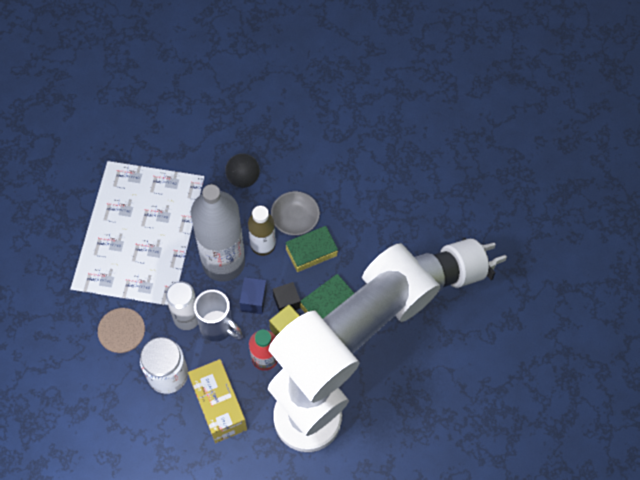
Operator: What is the true 3D distance from the sponge near (327, 297) to the can near (182, 305)? Give it in feet. Format: JSON
Robot: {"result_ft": 1.0}
Operator: Give the depth of the block near (286, 297) relative to the camera. Give it in feet. Format: JSON
Robot: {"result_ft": 6.4}
Operator: Depth reading at the can near (182, 305)? Give it in feet. Format: JSON
Robot: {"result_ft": 6.0}
Operator: depth from camera for the box near (218, 401)
Give it in feet. Format: JSON
Robot: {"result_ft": 5.9}
